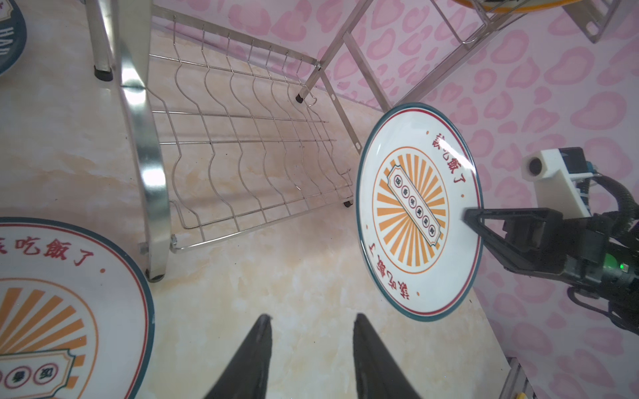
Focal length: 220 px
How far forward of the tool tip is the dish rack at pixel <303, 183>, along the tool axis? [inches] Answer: The dish rack at pixel <303, 183> lies ahead of the gripper tips, along the gripper axis, by 11.3 in.
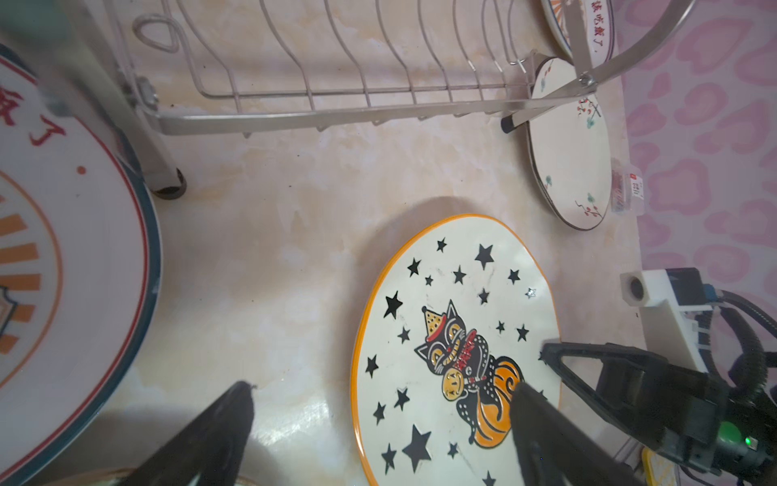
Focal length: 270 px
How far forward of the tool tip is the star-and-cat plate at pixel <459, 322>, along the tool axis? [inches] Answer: The star-and-cat plate at pixel <459, 322> lies ahead of the gripper tips, along the gripper axis, by 4.6 in.
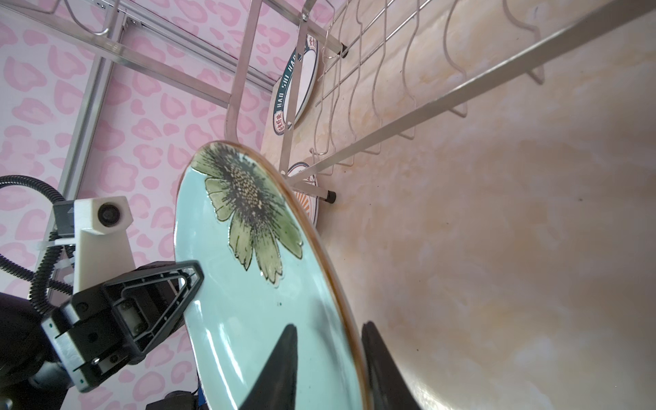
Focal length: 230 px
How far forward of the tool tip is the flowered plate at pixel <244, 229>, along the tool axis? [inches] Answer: The flowered plate at pixel <244, 229> lies ahead of the gripper tips, along the gripper axis, by 2.5 in.
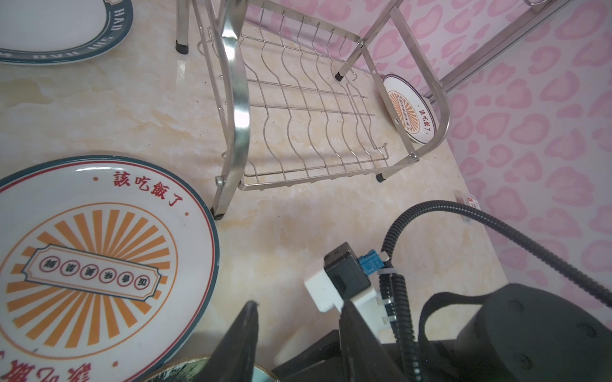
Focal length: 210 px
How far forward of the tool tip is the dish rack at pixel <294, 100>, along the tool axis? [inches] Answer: The dish rack at pixel <294, 100> lies ahead of the gripper tips, along the gripper axis, by 13.5 in.
